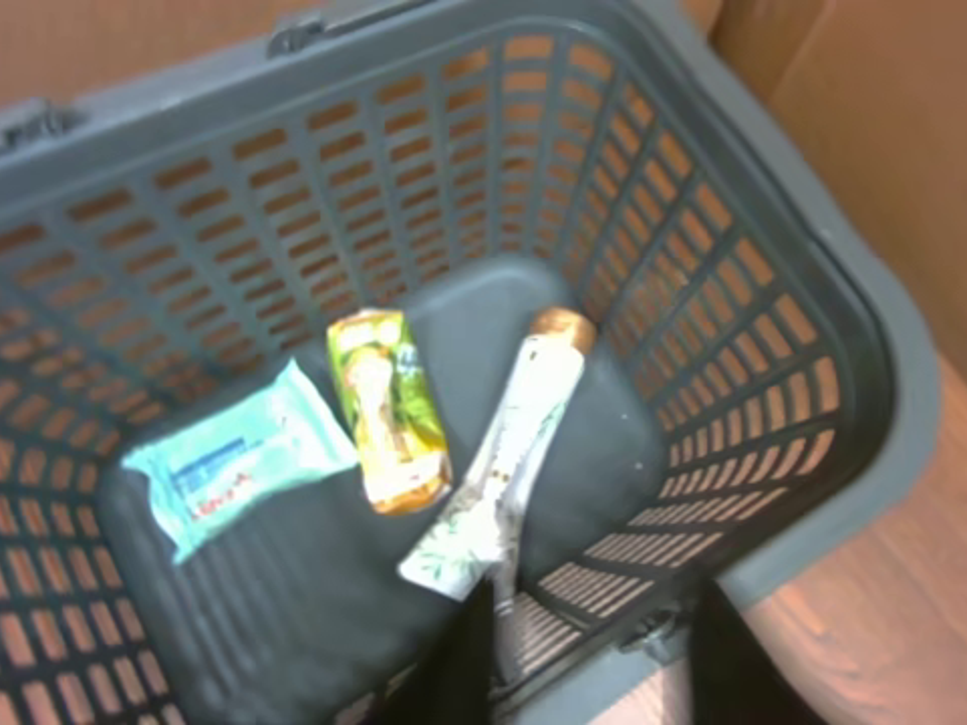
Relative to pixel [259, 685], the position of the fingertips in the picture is higher.
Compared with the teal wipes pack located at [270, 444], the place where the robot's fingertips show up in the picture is lower.
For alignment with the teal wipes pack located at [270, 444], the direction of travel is left.
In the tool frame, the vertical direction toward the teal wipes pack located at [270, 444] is down.
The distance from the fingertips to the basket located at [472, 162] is 35 cm.
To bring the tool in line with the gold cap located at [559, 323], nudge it left.
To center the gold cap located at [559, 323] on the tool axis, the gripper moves 2 cm to the left and 11 cm down.
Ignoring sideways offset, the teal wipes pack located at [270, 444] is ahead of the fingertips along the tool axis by 30 cm.
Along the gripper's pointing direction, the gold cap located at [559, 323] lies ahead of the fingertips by 37 cm.
